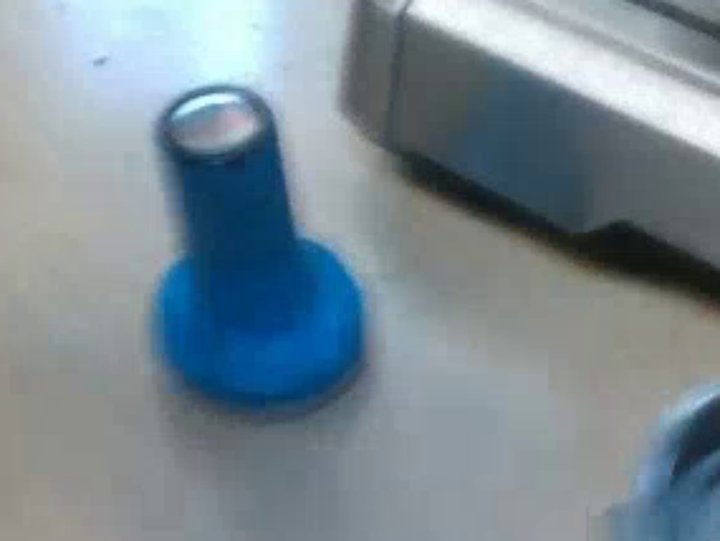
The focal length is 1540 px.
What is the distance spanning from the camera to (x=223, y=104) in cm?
31.3

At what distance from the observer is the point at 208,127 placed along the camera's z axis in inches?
12.11

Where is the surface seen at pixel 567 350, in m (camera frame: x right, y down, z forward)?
(0.048, 0.018, 0.355)

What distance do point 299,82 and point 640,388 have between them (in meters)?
0.135

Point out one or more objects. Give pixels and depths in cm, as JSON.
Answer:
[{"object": "blue tamper", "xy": [253, 251], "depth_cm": 32.0}]

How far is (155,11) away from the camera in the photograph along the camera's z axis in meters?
0.448

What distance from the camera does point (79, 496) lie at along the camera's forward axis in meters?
0.335

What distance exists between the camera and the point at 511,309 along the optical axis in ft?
1.193

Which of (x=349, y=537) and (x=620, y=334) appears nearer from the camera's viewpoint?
(x=349, y=537)

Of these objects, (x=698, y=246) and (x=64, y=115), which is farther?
(x=64, y=115)

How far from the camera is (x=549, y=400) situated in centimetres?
34.5

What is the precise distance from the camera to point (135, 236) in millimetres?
387

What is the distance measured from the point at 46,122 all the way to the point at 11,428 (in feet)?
0.338

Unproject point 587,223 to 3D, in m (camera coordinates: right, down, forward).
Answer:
(0.051, -0.011, 0.351)

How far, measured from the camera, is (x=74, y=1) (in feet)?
1.486

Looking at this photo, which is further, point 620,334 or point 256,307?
point 620,334

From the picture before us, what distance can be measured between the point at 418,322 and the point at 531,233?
3.9 centimetres

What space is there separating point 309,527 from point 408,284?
7.2cm
